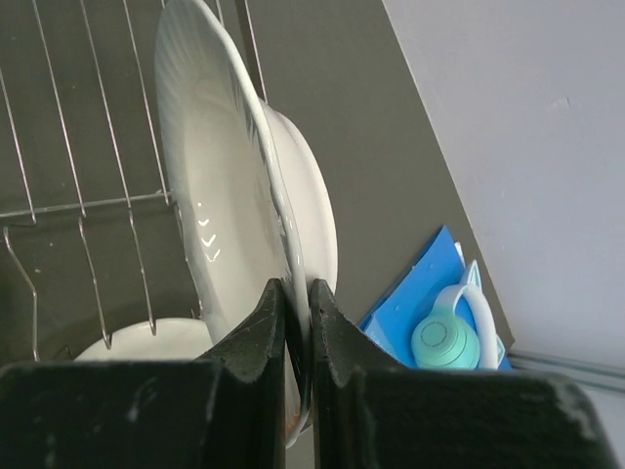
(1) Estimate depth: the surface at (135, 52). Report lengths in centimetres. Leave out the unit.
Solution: 32.2
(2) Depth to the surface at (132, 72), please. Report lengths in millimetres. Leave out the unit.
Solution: 320
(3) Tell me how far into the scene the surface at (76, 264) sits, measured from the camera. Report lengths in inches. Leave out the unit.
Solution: 11.4
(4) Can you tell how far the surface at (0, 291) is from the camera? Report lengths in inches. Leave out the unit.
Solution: 10.3
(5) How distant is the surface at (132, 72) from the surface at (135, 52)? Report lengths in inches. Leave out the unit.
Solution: 0.7
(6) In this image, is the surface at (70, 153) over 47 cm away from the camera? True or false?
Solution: False
